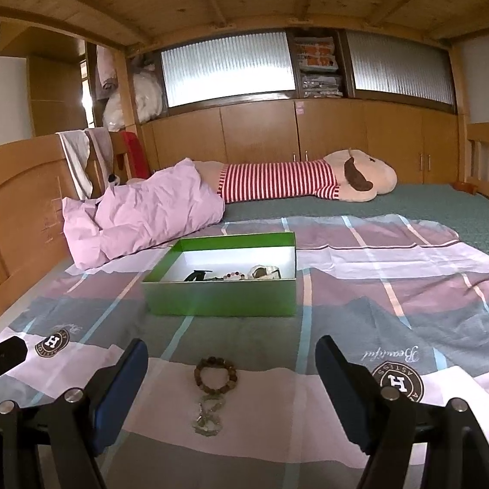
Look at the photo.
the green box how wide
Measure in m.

0.30 m

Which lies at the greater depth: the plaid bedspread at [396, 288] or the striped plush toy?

the striped plush toy

